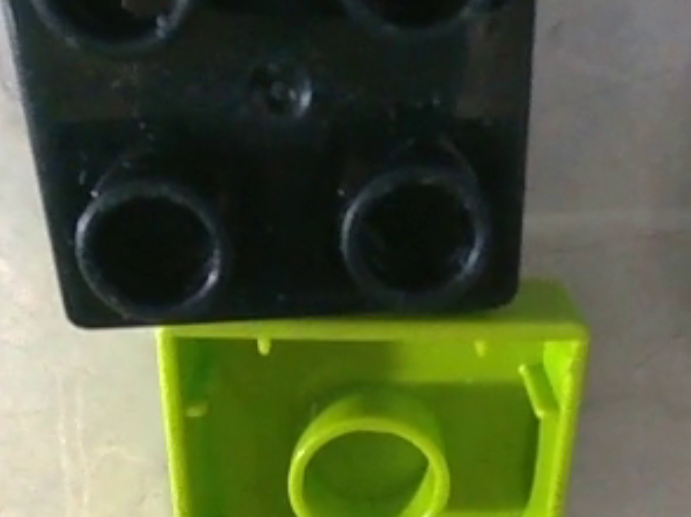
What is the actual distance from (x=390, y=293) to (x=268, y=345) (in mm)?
16

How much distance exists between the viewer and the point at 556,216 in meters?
0.082

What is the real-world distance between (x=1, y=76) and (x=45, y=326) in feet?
0.073

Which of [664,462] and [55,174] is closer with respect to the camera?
[55,174]

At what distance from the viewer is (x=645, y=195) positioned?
0.082 metres

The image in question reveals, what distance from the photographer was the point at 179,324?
0.198 ft

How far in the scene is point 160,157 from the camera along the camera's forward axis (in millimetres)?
57

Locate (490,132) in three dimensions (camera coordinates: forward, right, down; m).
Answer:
(0.057, 0.009, -0.008)

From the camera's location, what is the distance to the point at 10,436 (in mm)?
88

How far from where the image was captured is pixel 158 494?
9.2 cm

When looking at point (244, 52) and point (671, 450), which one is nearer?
point (244, 52)

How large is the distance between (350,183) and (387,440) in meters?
0.029

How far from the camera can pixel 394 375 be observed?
0.253 feet

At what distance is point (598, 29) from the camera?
0.076 metres

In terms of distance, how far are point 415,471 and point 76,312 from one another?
0.106 ft

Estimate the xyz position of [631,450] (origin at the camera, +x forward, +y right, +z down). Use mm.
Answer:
(93, 29, 20)
